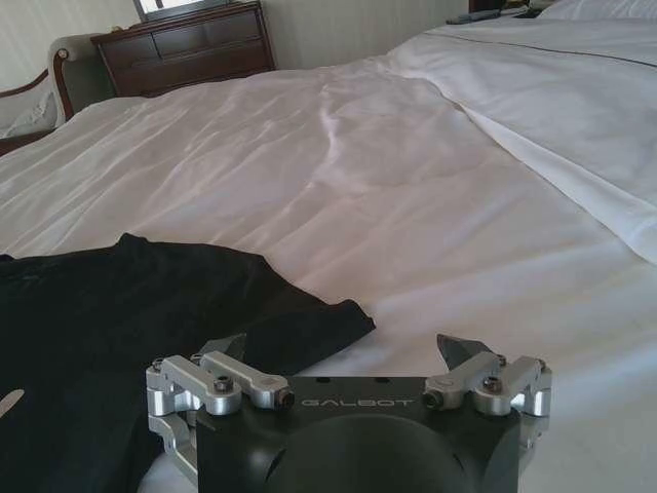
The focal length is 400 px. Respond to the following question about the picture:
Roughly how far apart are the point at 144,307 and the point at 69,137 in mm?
963

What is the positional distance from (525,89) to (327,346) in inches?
19.31

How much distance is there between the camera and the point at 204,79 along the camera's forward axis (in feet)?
8.930

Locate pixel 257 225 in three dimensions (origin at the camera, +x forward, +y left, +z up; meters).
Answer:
(0.469, 0.078, 0.029)

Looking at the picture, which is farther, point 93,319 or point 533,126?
point 533,126

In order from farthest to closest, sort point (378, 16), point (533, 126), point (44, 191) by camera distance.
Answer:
1. point (378, 16)
2. point (44, 191)
3. point (533, 126)

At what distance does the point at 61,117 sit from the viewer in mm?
2563

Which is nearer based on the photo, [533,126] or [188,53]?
[533,126]

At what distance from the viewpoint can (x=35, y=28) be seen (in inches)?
113.46

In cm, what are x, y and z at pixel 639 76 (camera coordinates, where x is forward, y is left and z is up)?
(46.2, -36.6, 20.2)

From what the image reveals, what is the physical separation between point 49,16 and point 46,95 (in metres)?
0.725

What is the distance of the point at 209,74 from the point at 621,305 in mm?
2911

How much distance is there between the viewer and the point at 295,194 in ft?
1.713

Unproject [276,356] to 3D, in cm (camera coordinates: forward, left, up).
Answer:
(27.2, 3.2, -7.3)

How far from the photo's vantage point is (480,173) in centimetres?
44.3

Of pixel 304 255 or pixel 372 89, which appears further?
pixel 372 89

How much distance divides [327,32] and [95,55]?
1644 millimetres

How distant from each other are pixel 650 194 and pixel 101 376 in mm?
435

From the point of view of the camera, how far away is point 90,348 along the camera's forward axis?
1.068 feet

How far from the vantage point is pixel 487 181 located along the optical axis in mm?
424

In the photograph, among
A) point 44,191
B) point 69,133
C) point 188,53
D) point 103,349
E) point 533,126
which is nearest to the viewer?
point 103,349

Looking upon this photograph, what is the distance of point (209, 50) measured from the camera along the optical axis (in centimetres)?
264.2

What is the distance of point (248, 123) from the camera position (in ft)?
2.770
